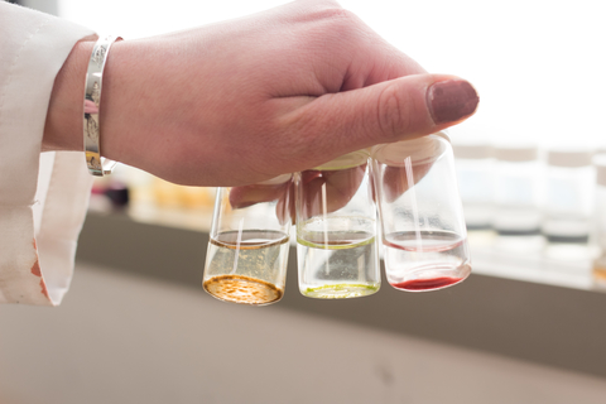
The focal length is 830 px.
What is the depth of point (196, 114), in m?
0.29
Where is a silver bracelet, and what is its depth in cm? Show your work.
Position in the image: (94, 107)
Edges: (94, 174), (99, 38)
Apparent size = sqrt((99 - 94)^2 + (174 - 38)^2) = 136 px
Actual size: about 5.0 cm
Distance from the camera = focal length * actual size / apparent size = 830 * 5.0 / 136 = 30.5 cm
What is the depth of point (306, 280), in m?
0.31
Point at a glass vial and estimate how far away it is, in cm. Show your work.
Position in the image: (421, 213)
Edges: (409, 140), (432, 289)
Apparent size = sqrt((432 - 409)^2 + (289 - 140)^2) = 151 px
Actual size: about 5.2 cm
Distance from the camera = focal length * actual size / apparent size = 830 * 5.2 / 151 = 28.6 cm
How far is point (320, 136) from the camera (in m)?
0.29
